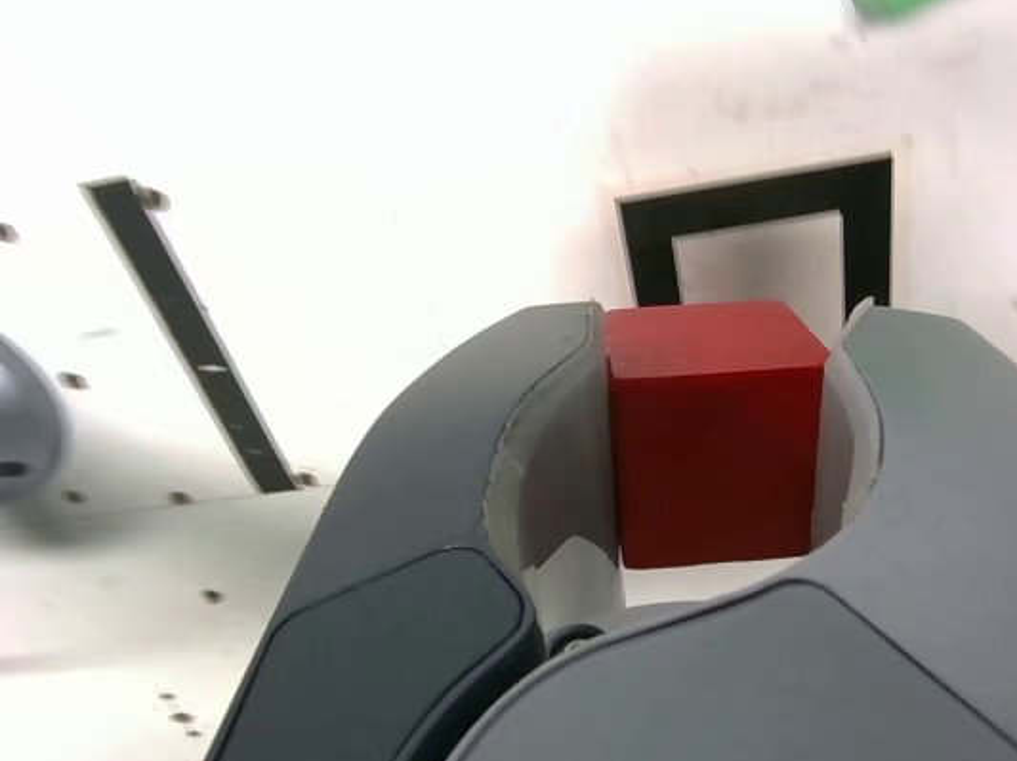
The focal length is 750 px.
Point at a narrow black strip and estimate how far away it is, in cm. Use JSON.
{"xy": [142, 245], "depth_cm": 28.1}
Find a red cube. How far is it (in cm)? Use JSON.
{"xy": [697, 496], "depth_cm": 12.3}
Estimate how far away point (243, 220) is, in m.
0.28
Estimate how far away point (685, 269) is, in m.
0.28
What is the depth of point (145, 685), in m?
0.42
